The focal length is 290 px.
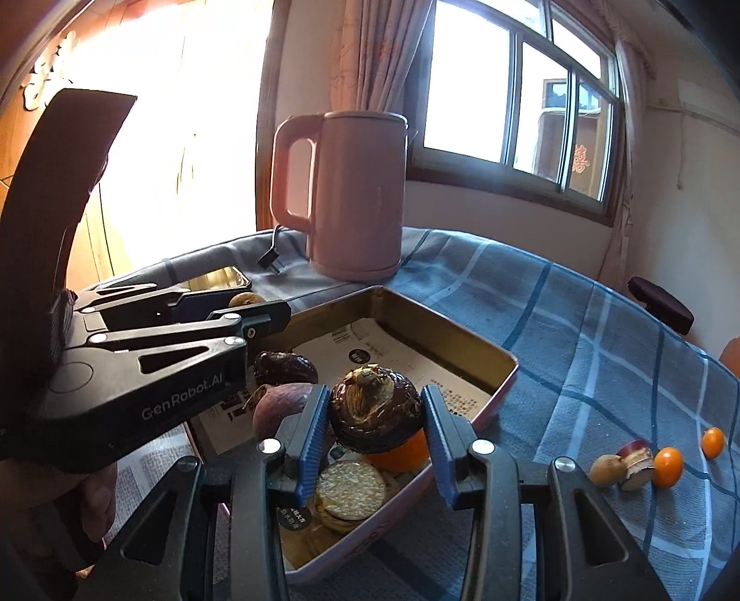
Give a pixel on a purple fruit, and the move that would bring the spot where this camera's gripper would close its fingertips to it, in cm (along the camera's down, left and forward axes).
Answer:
[282, 405], offset (0.8, 4.7, 0.5)

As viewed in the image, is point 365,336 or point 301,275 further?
point 301,275

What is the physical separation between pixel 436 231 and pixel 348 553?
452 mm

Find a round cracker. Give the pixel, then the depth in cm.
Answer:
[349,483], 11.7 cm

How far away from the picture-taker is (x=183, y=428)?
156 millimetres

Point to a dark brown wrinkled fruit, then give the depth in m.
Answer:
(375, 414), 0.100 m

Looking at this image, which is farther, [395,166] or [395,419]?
[395,166]

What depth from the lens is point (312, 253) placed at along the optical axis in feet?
1.280

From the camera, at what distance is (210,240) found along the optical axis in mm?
1008

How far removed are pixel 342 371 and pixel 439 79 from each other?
1.317 meters

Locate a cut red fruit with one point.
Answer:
[636,458]

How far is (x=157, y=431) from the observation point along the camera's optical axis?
0.057m

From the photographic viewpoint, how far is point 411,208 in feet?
3.641

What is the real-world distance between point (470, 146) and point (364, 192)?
3.708 feet

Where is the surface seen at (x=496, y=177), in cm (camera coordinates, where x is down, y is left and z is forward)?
(-69.1, -60.8, 117.5)

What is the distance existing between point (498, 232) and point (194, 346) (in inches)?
57.81

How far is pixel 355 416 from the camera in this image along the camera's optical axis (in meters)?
0.101

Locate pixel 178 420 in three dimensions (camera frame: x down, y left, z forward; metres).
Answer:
(0.029, 0.057, 0.064)

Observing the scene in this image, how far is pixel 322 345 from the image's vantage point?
0.240 meters

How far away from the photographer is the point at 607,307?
0.281 m

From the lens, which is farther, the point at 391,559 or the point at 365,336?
the point at 365,336
